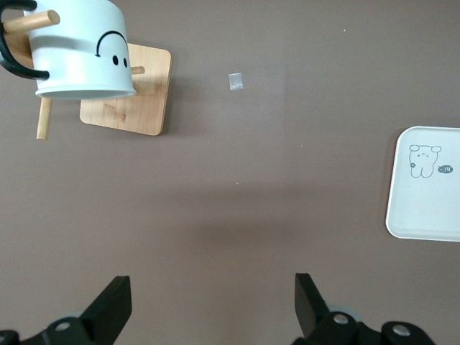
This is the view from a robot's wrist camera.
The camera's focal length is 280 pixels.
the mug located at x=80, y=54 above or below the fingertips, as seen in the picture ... above
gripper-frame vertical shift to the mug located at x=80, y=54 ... 6.4 inches up
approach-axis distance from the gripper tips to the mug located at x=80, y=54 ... 3.9 inches
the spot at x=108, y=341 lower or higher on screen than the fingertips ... lower
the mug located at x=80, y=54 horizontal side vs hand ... left
